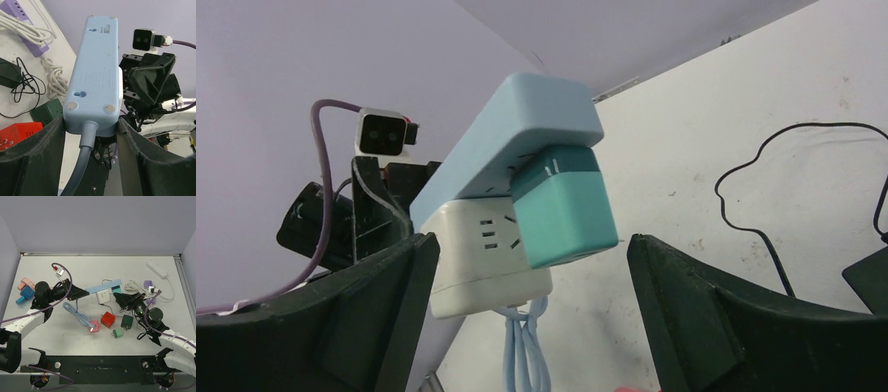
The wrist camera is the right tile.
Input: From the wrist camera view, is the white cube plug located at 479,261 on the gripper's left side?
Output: yep
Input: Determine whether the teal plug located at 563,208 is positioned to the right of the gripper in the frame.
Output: yep
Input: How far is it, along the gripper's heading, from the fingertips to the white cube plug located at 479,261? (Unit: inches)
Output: 0.2 in
